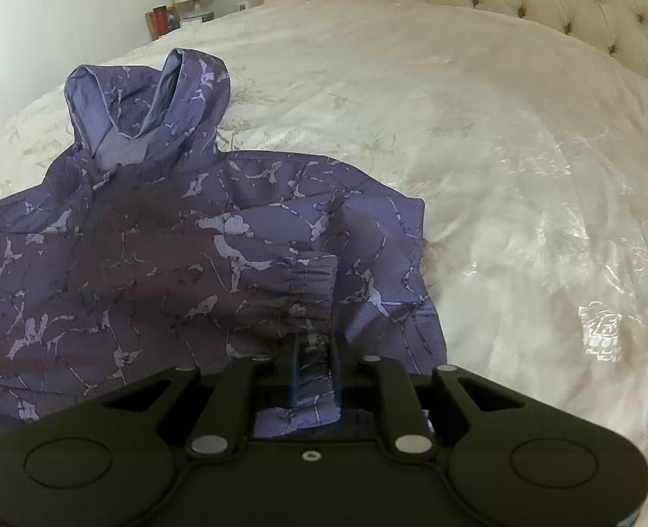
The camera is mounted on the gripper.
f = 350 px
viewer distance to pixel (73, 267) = 168 millimeters
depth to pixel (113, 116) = 292 millimeters
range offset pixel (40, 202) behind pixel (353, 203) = 48 millimeters
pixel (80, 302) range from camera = 152 millimeters
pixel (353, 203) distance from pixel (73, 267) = 169 millimeters
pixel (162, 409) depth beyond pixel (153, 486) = 22 millimeters
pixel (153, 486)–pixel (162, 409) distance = 23 millimeters
